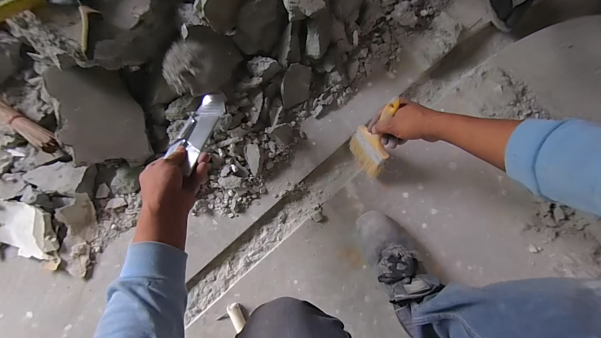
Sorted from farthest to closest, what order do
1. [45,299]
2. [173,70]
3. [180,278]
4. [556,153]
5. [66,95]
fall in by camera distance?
[45,299] > [66,95] > [173,70] > [180,278] > [556,153]

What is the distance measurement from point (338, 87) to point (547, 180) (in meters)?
0.461

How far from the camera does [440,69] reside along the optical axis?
0.671 metres

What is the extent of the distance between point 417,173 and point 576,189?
1.195ft

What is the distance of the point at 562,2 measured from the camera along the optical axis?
2.167ft

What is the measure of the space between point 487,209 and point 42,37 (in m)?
1.019

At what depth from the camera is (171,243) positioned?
0.339 m

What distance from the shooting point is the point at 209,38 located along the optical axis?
56.0cm

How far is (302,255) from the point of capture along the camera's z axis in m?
0.613

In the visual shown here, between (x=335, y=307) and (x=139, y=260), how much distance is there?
0.446 m

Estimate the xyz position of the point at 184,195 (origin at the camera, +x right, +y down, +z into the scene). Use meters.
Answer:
(-0.174, 0.039, 0.382)

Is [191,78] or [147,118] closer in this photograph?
[191,78]

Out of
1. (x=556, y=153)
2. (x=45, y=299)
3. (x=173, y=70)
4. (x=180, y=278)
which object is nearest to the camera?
(x=556, y=153)

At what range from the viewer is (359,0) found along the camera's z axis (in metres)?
0.639

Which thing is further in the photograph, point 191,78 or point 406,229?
point 406,229

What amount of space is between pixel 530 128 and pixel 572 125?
0.037m

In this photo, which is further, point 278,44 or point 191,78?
point 278,44

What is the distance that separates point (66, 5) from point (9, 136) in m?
0.402

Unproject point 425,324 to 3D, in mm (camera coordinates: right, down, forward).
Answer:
(199, 248, 405)

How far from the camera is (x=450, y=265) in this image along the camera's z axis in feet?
1.957

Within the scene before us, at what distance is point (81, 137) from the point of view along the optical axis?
0.550 meters

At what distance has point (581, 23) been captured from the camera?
24.60 inches

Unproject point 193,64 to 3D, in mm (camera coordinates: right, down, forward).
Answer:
(-187, -182, 444)
